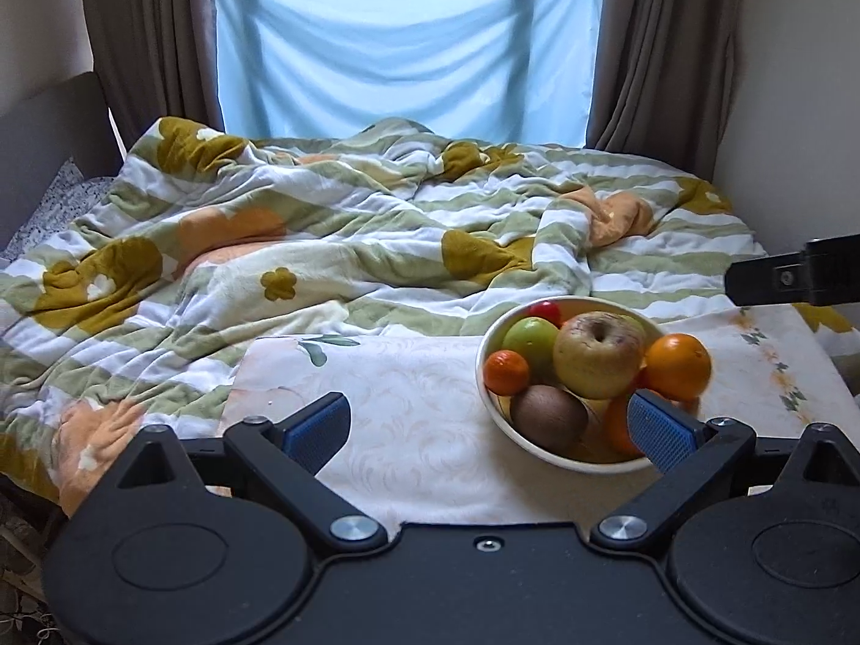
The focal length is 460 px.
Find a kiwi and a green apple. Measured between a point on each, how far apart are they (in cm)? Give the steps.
Kiwi: pixel (548, 416), depth ≈ 32.4 cm
Green apple: pixel (531, 336), depth ≈ 37.5 cm
Offset across the image ≈ 5.5 cm
Depth offset = 37.5 - 32.4 = 5.1 cm
Straight-line distance = sqrt(offset across the image^2 + depth offset^2) = sqrt(5.5^2 + 5.1^2) = 7.5 cm
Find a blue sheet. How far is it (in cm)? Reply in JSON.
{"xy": [480, 49], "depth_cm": 133.1}
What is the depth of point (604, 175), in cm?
117.9
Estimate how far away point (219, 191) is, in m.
0.828
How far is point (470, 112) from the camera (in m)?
1.456
